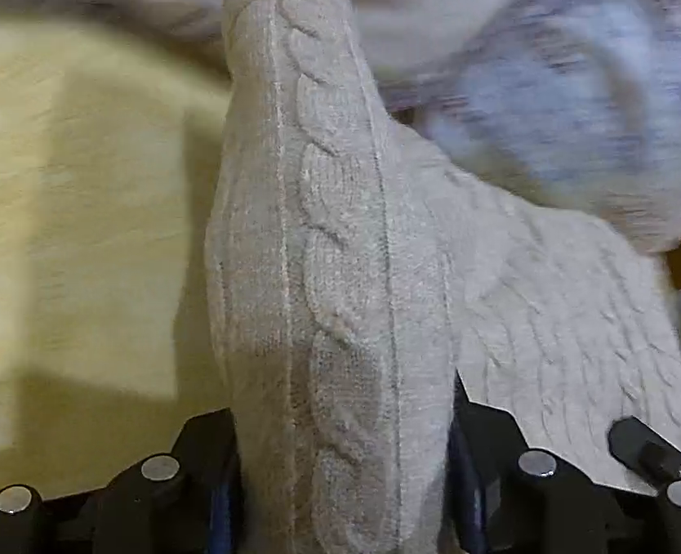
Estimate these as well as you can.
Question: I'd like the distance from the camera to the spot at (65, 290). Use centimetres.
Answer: 14.6

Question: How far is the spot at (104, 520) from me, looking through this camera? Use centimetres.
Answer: 6.4

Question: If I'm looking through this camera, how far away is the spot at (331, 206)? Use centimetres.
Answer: 8.8

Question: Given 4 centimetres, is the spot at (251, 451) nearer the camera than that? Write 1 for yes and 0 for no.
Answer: 0

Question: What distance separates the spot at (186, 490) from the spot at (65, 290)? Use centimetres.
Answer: 9.9

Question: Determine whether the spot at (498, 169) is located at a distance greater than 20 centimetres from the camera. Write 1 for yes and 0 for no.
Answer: 1

